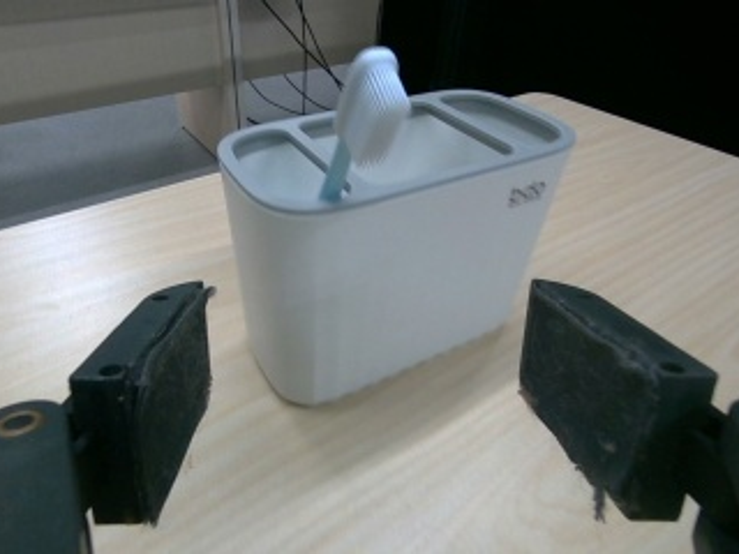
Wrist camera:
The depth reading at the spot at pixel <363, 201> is 0.172 m.
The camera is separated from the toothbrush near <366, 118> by 0.155 m.
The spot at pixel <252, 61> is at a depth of 1.618 m.
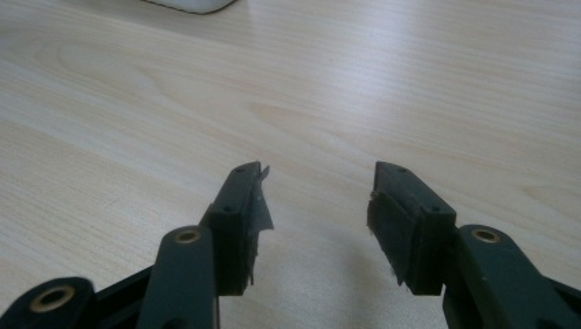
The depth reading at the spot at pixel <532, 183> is 0.140 m.
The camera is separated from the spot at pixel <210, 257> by 0.058 m.
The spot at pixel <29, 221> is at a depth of 0.128 m.
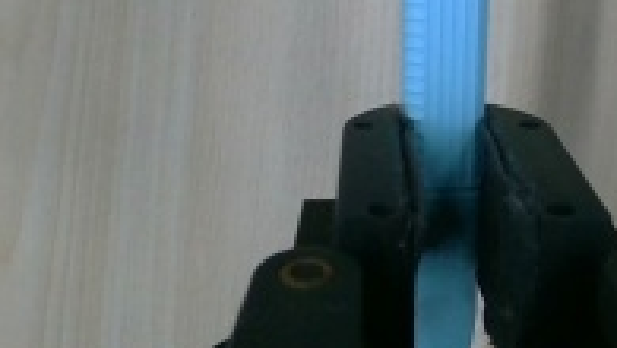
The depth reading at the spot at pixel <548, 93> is 0.154 m.
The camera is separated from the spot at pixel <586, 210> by 0.072 m.
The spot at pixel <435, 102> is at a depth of 0.087 m.
